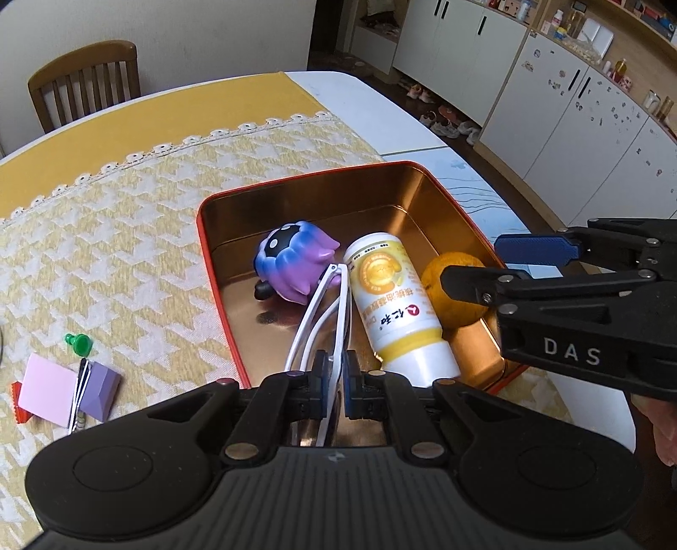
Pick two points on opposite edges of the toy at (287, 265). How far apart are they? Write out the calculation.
True span: about 5.3 cm
Edge pixels: (269, 297), (312, 224)
Span in pixels = sqrt((312 - 269)^2 + (297 - 224)^2) = 85 px
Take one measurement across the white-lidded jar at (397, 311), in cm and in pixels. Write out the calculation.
True span: about 4.2 cm
Edge pixels: (364, 325), (428, 298)
Span in pixels = sqrt((428 - 364)^2 + (325 - 298)^2) = 69 px
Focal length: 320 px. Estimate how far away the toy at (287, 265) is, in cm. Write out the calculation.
Depth = focal length * true span / span in pixels = 320 * 5.3 / 85 = 20.0 cm
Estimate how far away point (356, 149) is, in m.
0.347
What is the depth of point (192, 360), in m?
0.193
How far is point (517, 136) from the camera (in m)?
1.520
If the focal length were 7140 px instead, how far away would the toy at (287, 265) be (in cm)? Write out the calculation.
Depth = focal length * true span / span in pixels = 7140 * 5.3 / 85 = 445.2 cm
